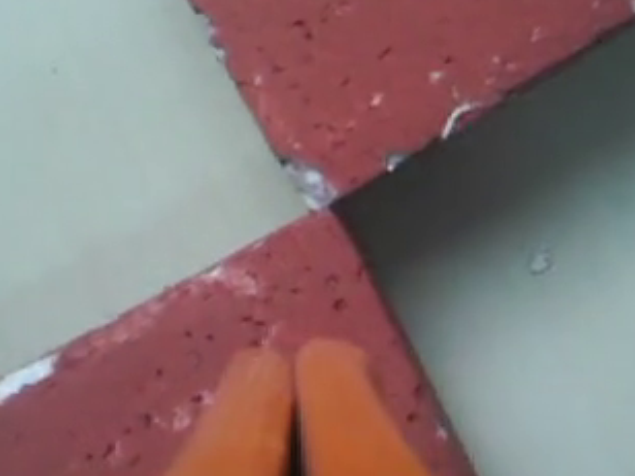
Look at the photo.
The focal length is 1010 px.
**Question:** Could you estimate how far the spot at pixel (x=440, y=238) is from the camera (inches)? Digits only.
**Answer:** 9.0

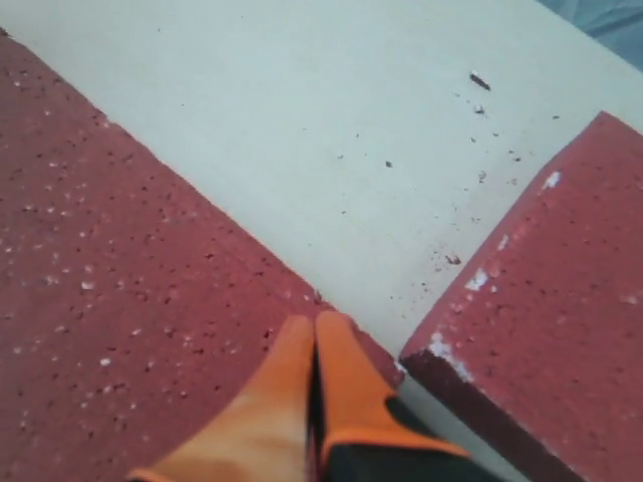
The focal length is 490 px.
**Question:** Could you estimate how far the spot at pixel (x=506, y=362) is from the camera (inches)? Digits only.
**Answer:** 5.9

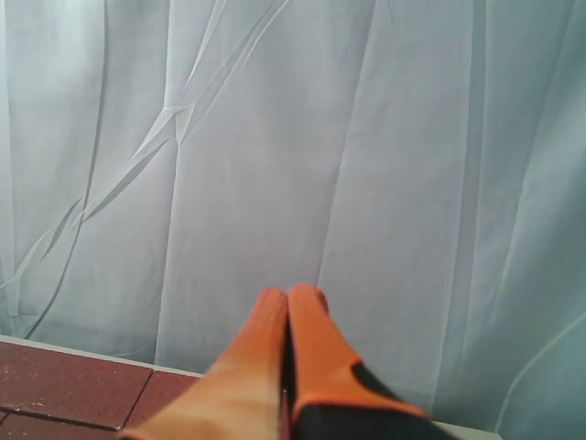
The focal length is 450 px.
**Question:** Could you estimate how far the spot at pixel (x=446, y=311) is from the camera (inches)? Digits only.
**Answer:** 28.4

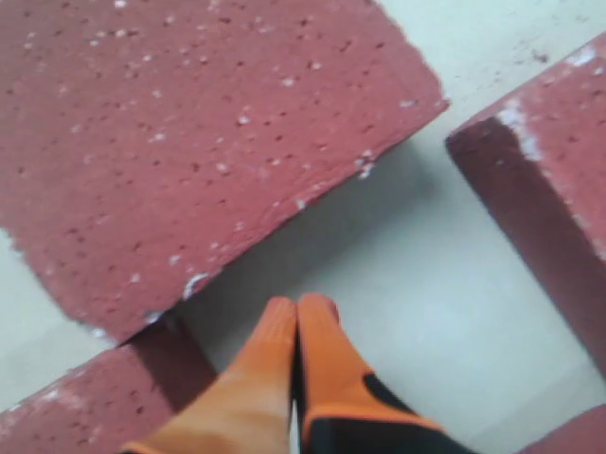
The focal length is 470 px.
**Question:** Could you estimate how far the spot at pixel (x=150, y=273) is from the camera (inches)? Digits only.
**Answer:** 4.7

